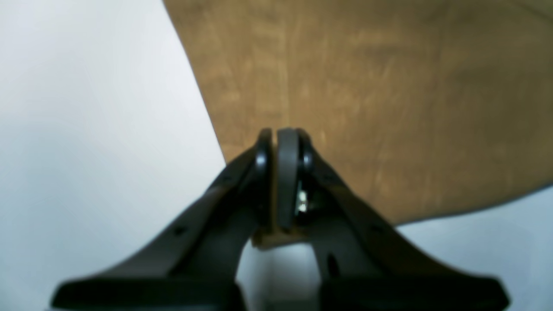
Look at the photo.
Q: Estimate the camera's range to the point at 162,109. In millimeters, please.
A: Depth: 129 mm.
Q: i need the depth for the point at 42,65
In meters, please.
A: Somewhere near 0.130 m.
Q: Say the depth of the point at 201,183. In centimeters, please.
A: 13.2 cm, roughly.
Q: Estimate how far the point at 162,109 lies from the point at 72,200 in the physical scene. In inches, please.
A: Just about 3.0 in.
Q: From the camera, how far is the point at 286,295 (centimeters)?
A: It's about 13.5 cm away.
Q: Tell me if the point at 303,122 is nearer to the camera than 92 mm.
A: No
